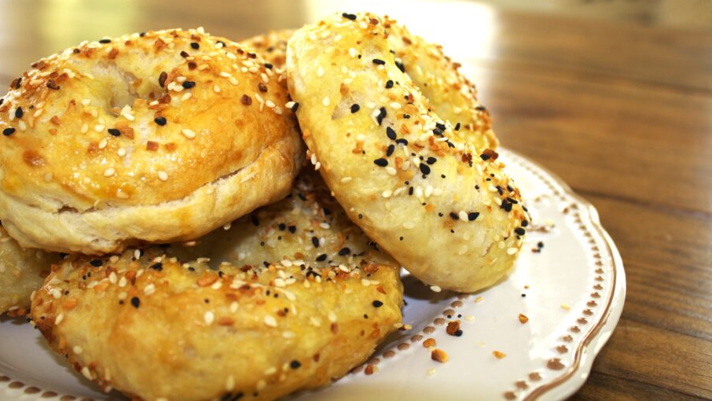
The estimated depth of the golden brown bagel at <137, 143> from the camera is 33.2 cm.
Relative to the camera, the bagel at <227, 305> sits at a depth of 31.2 cm.
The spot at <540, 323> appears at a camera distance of 33.8 cm.
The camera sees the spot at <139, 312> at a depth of 31.2 cm.
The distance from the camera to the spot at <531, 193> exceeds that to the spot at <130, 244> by 8.2 cm.
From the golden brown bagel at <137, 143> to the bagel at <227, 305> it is 5.7 cm.
